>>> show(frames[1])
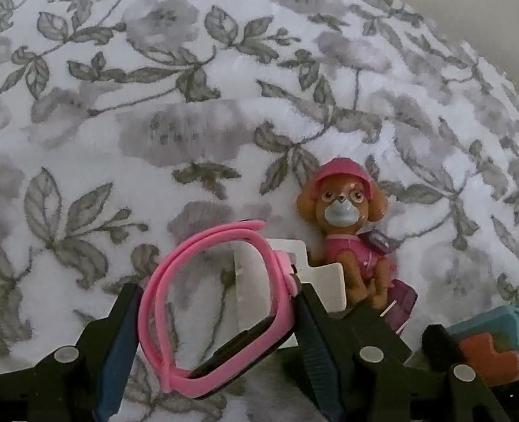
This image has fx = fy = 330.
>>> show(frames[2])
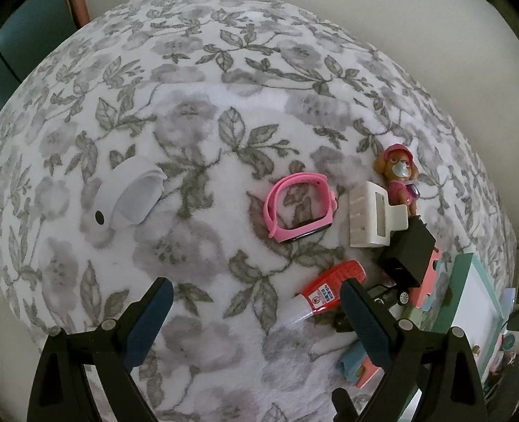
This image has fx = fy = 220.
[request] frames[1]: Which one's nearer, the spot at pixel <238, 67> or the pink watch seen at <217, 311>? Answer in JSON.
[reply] {"estimate": "pink watch seen at <217, 311>"}
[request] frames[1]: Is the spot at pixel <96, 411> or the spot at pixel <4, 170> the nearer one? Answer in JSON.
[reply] {"estimate": "spot at pixel <96, 411>"}
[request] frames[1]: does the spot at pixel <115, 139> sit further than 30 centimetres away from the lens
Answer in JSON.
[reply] {"estimate": false}
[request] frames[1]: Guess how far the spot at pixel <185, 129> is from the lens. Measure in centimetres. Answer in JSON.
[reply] {"estimate_cm": 19}
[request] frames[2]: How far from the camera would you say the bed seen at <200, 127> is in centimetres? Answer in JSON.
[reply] {"estimate_cm": 18}
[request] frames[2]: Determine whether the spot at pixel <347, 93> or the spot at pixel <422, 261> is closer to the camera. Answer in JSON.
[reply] {"estimate": "spot at pixel <422, 261>"}
